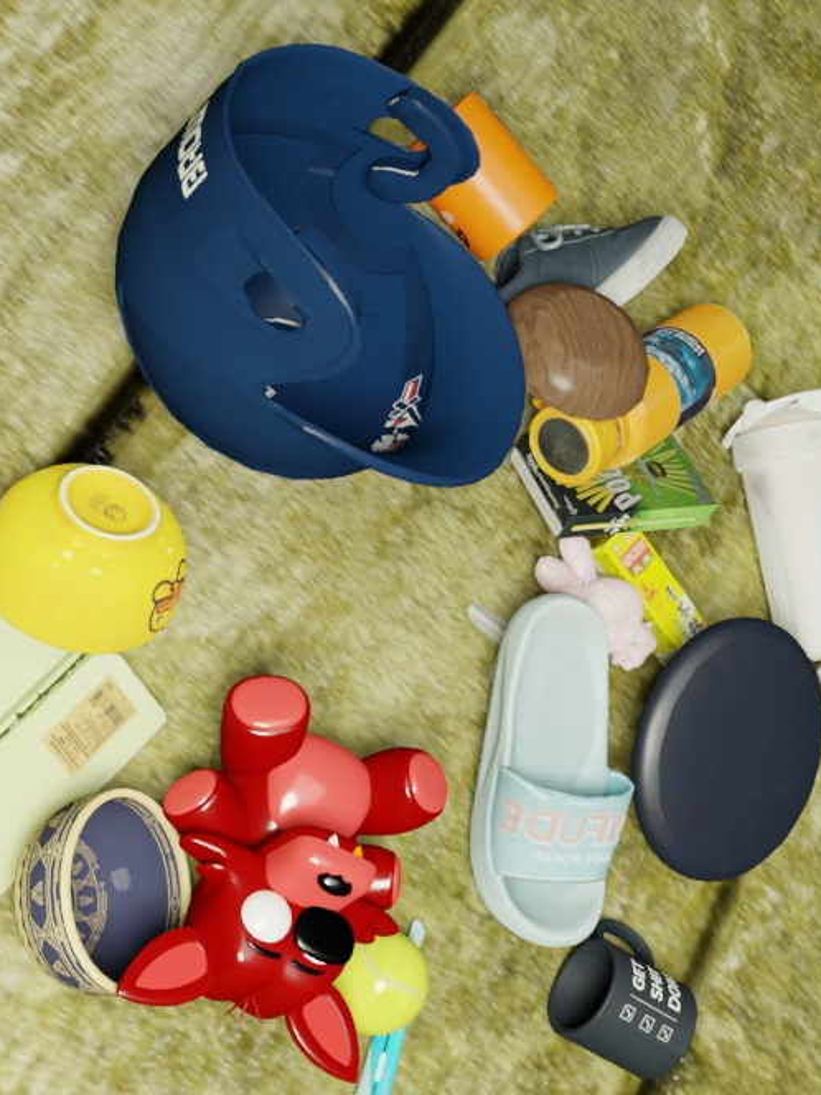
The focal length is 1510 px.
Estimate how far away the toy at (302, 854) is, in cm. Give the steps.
Edge pixels: (280, 676), (174, 1006)
Actual size ≈ 20.1 cm
Apparent size = √((280 - 174)² + (1006 - 676)²) = 347 px
Depth = focal length · actual size / apparent size = 1510 · 20.1 / 347 = 87.5 cm
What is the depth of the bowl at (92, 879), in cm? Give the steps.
Edge pixels: (104, 790), (102, 995)
Actual size ≈ 11.4 cm
Apparent size = √((104 - 102)² + (995 - 790)²) = 205 px
Depth = focal length · actual size / apparent size = 1510 · 11.4 / 205 = 84.0 cm
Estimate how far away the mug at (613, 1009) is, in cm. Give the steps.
Edge pixels: (561, 965), (691, 1041)
Actual size ≈ 10.6 cm
Apparent size = √((691 - 561)² + (1041 - 965)²) = 151 px
Depth = focal length · actual size / apparent size = 1510 · 10.6 / 151 = 106.0 cm
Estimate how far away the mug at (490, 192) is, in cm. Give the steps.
Edge pixels: (453, 106), (543, 214)
Actual size ≈ 10.5 cm
Apparent size = √((543 - 453)² + (214 - 106)²) = 141 px
Depth = focal length · actual size / apparent size = 1510 · 10.5 / 141 = 112.4 cm
